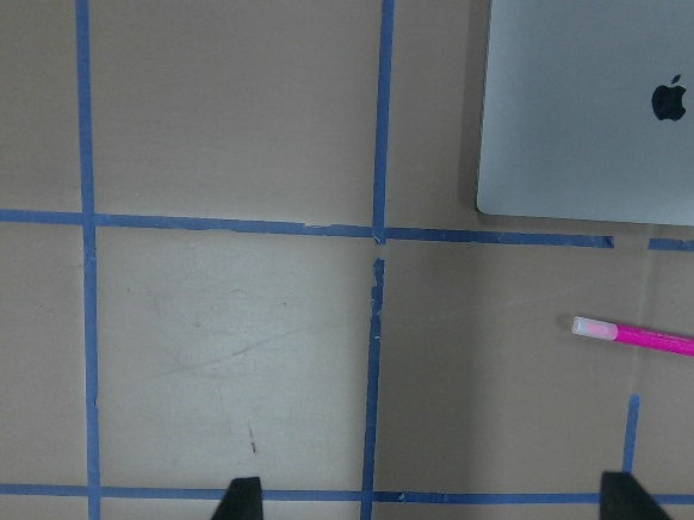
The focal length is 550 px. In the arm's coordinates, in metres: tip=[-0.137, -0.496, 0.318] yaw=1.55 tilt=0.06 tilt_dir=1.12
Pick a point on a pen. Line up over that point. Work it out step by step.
Pen: pixel (644, 340)
Spot straight below the gripper: (378, 305)
Error right in the picture ≈ 0.233 m
Error up in the picture ≈ -0.033 m
Picture right, in the arm's axes = (cos(yaw), sin(yaw)) = (cos(1.55), sin(1.55)) = (0.021, 1.000)
Picture up, in the arm's axes = (-sin(yaw), cos(yaw)) = (-1.000, 0.021)
Move = error right × picture right + error up × picture up = 0.233 × (0.021, 1.000) + (-0.033) × (-1.000, 0.021) = (0.038, 0.232) m
Goal = tip + move = (-0.137, -0.496) + (0.038, 0.232) = (-0.099, -0.264) m
Length of the move = √(0.038² + 0.232²) = 0.235 m
Already lined up (within 0.02 m)? 0.235 ≥ 0.02, so no
